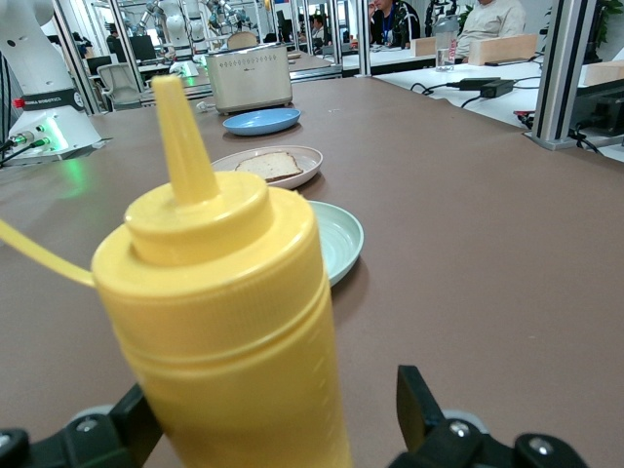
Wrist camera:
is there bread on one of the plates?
Yes, there's a slice on the whitish plate.
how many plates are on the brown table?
There are three plates.
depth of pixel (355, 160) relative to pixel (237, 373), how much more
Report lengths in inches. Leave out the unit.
22.4
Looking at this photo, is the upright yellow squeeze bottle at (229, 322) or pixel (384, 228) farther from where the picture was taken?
pixel (384, 228)
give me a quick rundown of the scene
A yellow squeeze bottle is right in front of the camera between the gripper's dark fingers, over a brown tabletop. Behind it are some plates, one with a slice of bread, and a toaster. Further back there are white robot arms, metal framing and people at white desks.
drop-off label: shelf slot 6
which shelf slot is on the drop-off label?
slot 6
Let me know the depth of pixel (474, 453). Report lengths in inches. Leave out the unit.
3.7
